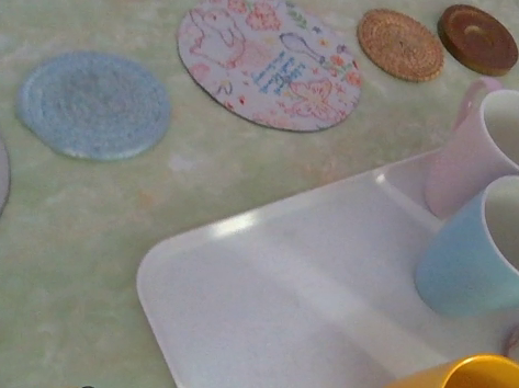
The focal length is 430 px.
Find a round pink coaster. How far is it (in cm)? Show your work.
Position in the image: (261, 55)
Opposite edges: (188, 13), (350, 110)
Size in the image = √((350 − 188)² + (110 − 13)²) = 189 px
True size ≈ 18.1 cm
Depth = focal length × true size ÷ size in the image = 430 × 18.1 ÷ 189 = 41.2 cm
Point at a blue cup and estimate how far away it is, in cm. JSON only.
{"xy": [512, 247], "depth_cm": 33.2}
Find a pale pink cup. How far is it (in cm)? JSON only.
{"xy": [507, 135], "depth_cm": 36.1}
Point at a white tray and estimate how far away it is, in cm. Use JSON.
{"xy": [285, 310], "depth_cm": 31.5}
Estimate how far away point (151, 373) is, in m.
0.273
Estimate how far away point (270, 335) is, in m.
0.303
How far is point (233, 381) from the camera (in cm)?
28.3
